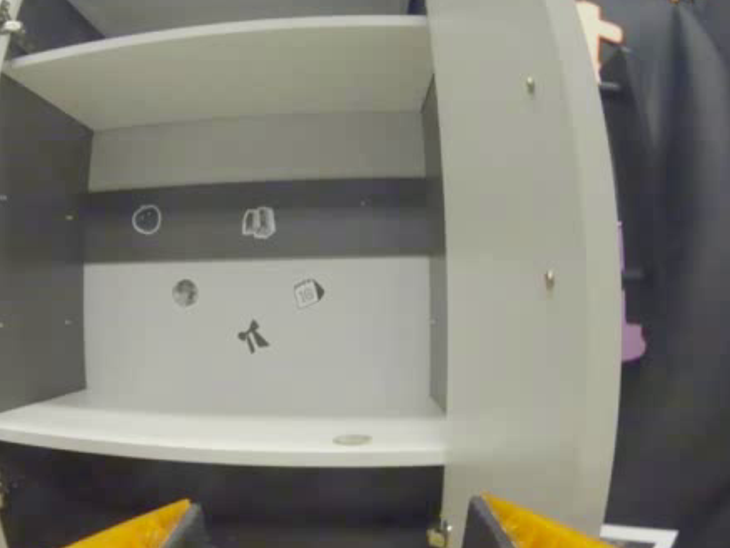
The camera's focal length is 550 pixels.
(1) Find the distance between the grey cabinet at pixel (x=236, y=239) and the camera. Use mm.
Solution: 754mm
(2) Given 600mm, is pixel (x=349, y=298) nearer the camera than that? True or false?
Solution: false
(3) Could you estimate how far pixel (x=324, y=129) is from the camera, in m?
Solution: 0.760m
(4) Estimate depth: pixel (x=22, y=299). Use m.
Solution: 0.552m
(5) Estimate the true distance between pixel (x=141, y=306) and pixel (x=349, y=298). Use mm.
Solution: 309mm
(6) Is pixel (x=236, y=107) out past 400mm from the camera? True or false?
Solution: true
